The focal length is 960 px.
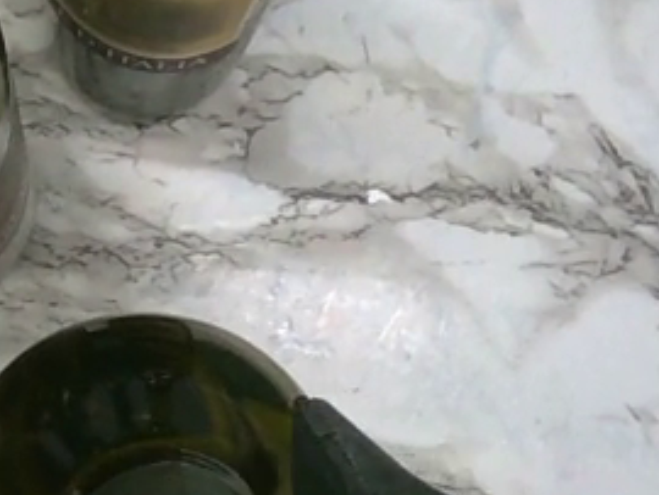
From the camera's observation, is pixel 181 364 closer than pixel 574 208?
Yes

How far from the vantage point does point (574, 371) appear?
1.287 ft

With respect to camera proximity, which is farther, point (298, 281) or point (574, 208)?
point (574, 208)

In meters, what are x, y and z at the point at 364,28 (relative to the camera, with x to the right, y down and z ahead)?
(0.012, -0.085, 0.384)

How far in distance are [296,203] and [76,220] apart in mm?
84

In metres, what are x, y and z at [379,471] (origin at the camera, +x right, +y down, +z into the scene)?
(0.005, 0.026, 0.110)

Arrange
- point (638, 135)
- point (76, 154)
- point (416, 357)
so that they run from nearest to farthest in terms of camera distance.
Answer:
1. point (76, 154)
2. point (416, 357)
3. point (638, 135)

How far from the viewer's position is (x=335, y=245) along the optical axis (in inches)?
14.66

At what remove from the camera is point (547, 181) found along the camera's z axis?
1.304 ft

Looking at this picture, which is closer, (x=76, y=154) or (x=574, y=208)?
(x=76, y=154)

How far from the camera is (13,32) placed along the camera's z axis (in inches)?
13.72

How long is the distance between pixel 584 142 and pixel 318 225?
0.114 m

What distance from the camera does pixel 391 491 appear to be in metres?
0.104

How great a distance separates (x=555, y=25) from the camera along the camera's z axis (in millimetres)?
405

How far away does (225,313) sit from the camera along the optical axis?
0.359m

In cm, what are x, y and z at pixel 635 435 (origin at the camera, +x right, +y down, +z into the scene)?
(11.9, 7.4, 39.6)

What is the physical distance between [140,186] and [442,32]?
134mm

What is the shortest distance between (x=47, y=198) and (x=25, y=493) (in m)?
0.213

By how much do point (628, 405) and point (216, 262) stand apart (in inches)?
6.81

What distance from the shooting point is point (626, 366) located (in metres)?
0.398

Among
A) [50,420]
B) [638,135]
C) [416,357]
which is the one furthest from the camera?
[638,135]

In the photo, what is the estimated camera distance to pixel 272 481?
0.149 meters

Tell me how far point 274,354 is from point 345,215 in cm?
6.0
